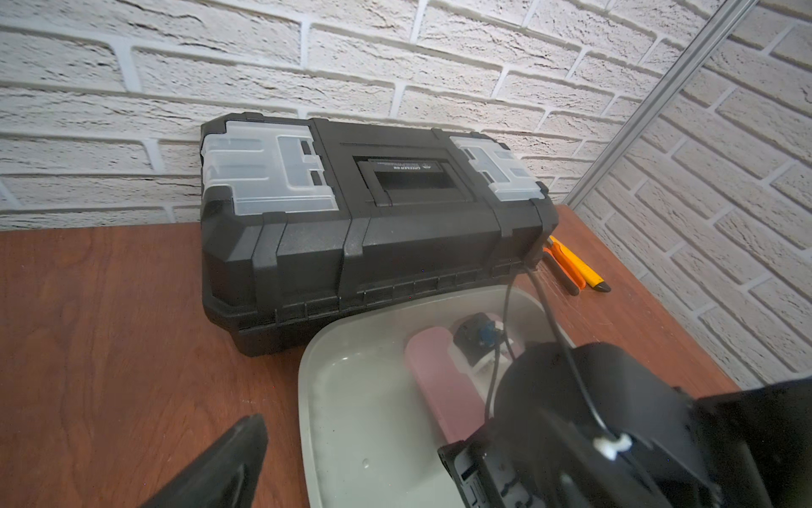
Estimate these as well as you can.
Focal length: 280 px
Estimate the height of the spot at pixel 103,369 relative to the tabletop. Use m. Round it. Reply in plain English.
It's 0.00 m up.
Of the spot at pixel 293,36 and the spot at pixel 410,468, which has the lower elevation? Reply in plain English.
It's the spot at pixel 410,468.
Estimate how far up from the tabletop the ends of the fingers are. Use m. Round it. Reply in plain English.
The drop is 0.24 m.
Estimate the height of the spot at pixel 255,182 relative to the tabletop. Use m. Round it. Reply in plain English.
Its height is 0.18 m.
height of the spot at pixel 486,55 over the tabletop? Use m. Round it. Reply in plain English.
Its height is 0.24 m.
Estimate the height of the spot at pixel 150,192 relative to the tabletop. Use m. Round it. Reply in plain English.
It's 0.04 m up.
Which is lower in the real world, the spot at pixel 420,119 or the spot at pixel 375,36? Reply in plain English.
The spot at pixel 420,119 is lower.
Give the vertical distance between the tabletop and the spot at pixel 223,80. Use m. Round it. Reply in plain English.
It's 0.18 m up.
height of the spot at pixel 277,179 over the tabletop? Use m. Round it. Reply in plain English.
Its height is 0.18 m.
